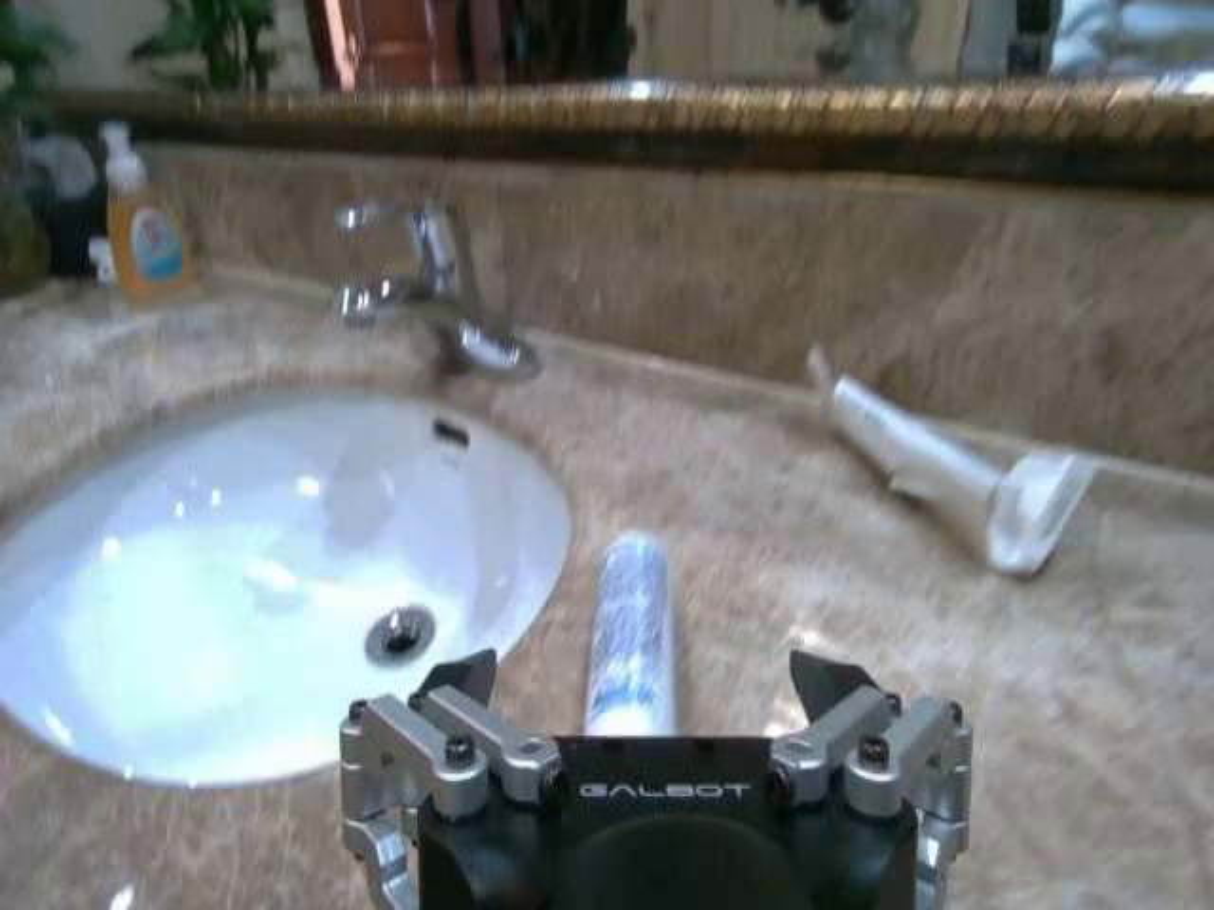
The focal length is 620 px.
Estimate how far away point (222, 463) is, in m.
0.601
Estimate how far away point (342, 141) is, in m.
0.690
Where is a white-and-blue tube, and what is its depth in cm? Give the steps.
Position in the image: (630, 626)
Endpoints: (592, 633), (676, 633)
Size in pixels = 676 − 592 = 84 px
Real size ≈ 3.8 cm
Distance = focal length × real size ÷ size in pixels = 620 × 3.8 ÷ 84 = 28.0 cm
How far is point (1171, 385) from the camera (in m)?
0.385
